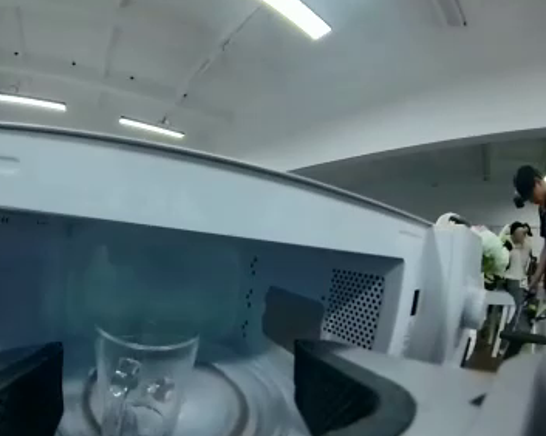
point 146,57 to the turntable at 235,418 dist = 4.5 m
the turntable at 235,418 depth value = 0.2 m
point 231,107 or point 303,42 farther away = point 231,107
